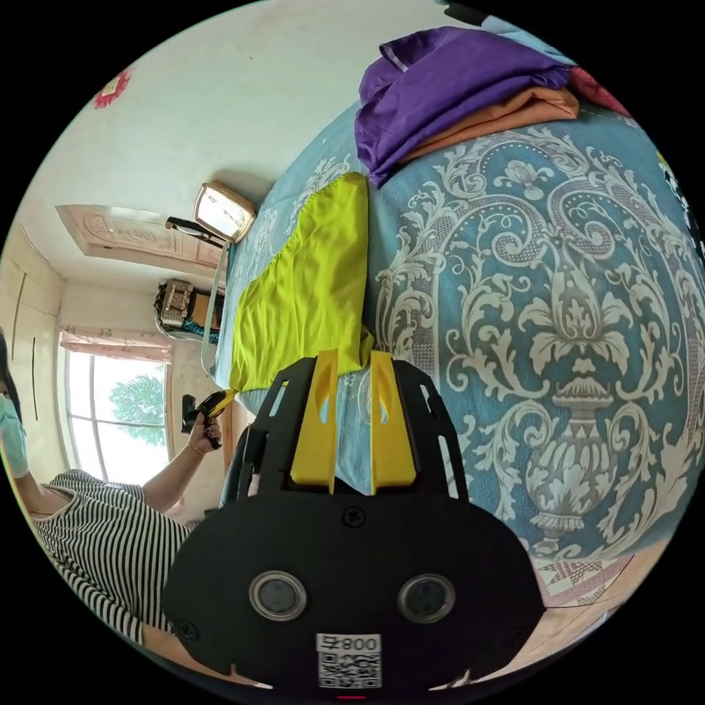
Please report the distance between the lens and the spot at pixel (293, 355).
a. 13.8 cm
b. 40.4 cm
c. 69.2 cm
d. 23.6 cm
b.
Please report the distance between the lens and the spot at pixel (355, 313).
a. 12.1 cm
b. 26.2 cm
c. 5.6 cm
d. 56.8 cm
b.
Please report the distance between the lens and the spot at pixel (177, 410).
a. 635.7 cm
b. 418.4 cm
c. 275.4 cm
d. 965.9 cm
c.
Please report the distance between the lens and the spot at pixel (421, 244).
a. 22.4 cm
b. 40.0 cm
a.
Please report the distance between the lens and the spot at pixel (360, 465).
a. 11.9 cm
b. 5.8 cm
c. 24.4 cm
c.
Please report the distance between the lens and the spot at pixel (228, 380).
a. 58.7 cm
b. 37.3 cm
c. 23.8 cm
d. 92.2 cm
d.
